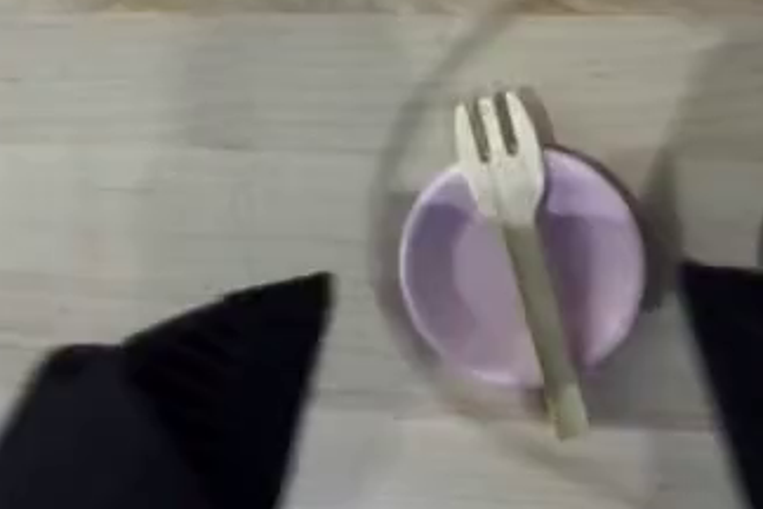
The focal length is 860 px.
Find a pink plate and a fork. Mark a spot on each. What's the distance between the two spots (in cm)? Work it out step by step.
Pink plate: pixel (453, 258), depth ≈ 28.2 cm
Fork: pixel (500, 151), depth ≈ 26.8 cm
Gap in the image plane ≈ 3.7 cm
Depth gap = 28.2 - 26.8 = 1.4 cm
Total distance = sqrt(gap in the image plane^2 + depth gap^2) = sqrt(3.7^2 + 1.4^2) = 4.0 cm
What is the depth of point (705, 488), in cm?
29.0
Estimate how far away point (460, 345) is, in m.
0.284
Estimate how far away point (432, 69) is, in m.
0.280
